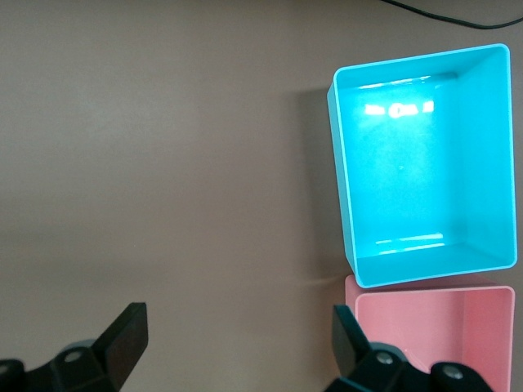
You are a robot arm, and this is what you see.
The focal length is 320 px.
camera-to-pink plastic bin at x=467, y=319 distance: 56.4 centimetres
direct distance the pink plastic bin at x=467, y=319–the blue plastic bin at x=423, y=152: 31.3 centimetres
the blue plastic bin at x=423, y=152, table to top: 9.9 centimetres
